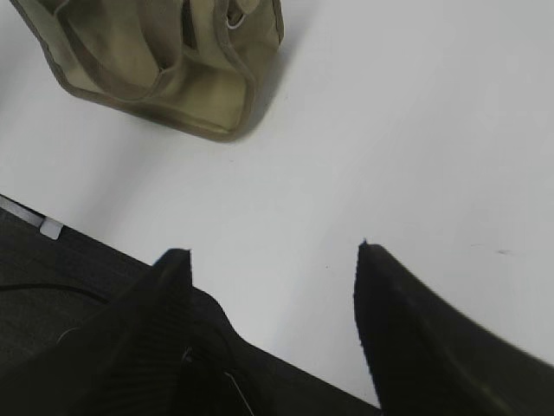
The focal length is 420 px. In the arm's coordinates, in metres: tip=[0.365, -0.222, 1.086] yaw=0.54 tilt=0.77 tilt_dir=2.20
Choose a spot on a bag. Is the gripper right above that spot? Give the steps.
Bag: at (165, 61)
Going straight down, the gripper lands at: (295, 325)
Gap right in the picture: about -0.115 m
Gap up in the picture: about 0.234 m
Picture right, in the arm's axes = (cos(yaw), sin(yaw)) = (cos(0.54), sin(0.54)) = (0.858, 0.514)
Picture up, in the arm's axes = (-sin(yaw), cos(yaw)) = (-0.514, 0.858)
Move = gap right * picture right + gap up * picture up = -0.115 * (0.858, 0.514) + 0.234 * (-0.514, 0.858) = (-0.219, 0.142) m
New position = tip + move = (0.365, -0.222) + (-0.219, 0.142) = (0.146, -0.080) m
Distance to move = sqrt((-0.219)^2 + 0.142^2) = 0.261 m
Lined up (within 0.02 m)? 0.261 >= 0.02, so no
